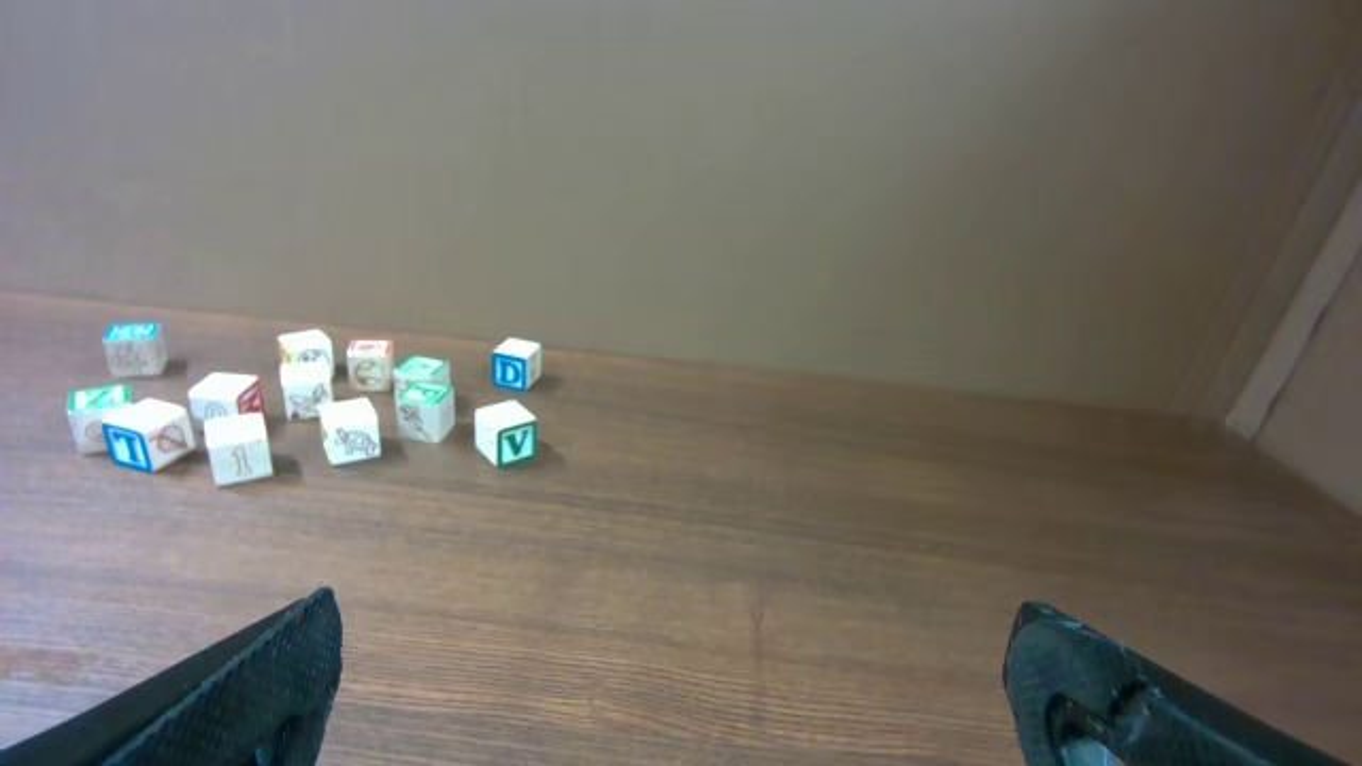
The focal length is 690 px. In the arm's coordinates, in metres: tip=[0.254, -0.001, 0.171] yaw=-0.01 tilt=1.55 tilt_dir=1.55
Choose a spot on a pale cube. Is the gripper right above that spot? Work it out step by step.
Pale cube: at (235, 433)
Spot straight below the gripper: below the picture
Gap right in the picture ≈ -0.239 m
Gap up in the picture ≈ 0.275 m
Picture right, in the arm's axes = (cos(yaw), sin(yaw)) = (cos(-0.01), sin(-0.01)) = (1.000, -0.010)
Picture up, in the arm's axes = (-sin(yaw), cos(yaw)) = (0.010, 1.000)
Move = gap right × picture right + gap up × picture up = -0.239 × (1.000, -0.010) + 0.275 × (0.010, 1.000) = (-0.236, 0.277) m
Target = tip + move = (0.254, -0.001) + (-0.236, 0.277) = (0.018, 0.276) m
Length of the move = √((-0.236)² + 0.277²) = 0.364 m
Lined up (within 0.02 m)? 0.364 ≥ 0.02, so no
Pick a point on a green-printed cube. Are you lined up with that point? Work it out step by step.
Green-printed cube: at (422, 401)
Spot straight below the gripper: below the picture
Gap right in the picture ≈ -0.148 m
Gap up in the picture ≈ 0.331 m
Picture right, in the arm's axes = (cos(yaw), sin(yaw)) = (cos(-0.01), sin(-0.01)) = (1.000, -0.010)
Picture up, in the arm's axes = (-sin(yaw), cos(yaw)) = (0.010, 1.000)
Move = gap right × picture right + gap up × picture up = -0.148 × (1.000, -0.010) + 0.331 × (0.010, 1.000) = (-0.145, 0.332) m
Target = tip + move = (0.254, -0.001) + (-0.145, 0.332) = (0.109, 0.331) m
Length of the move = √((-0.145)² + 0.332²) = 0.362 m
Lined up (within 0.02 m)? 0.362 ≥ 0.02, so no
